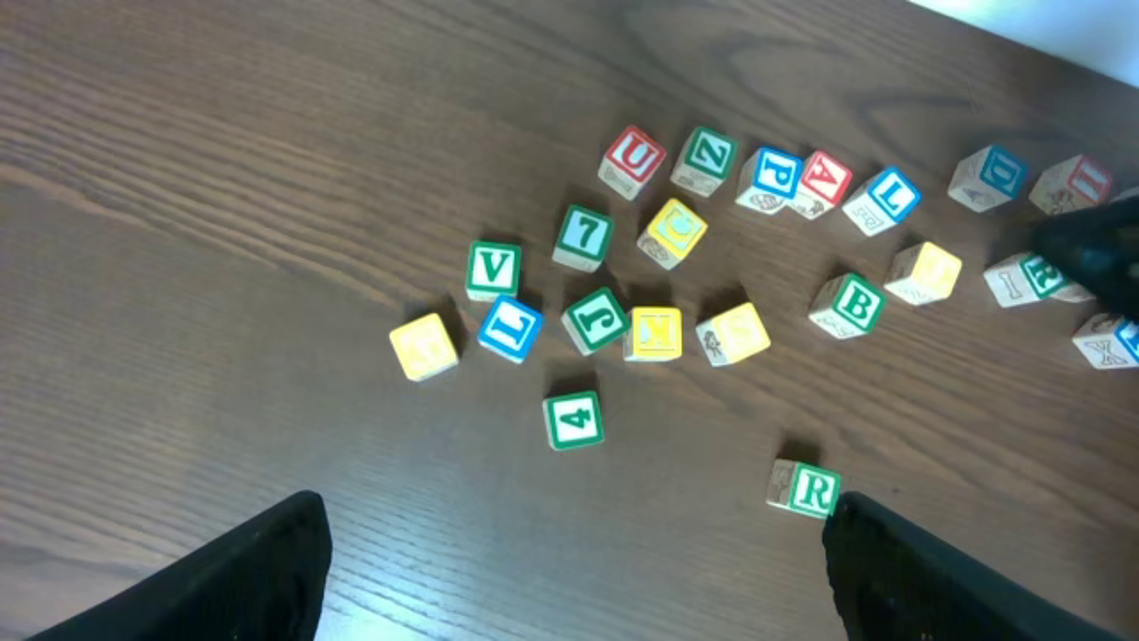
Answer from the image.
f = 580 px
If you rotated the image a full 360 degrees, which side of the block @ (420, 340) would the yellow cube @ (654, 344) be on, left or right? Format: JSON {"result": "right"}
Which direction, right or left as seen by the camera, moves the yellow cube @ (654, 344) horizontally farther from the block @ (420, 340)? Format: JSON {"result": "right"}
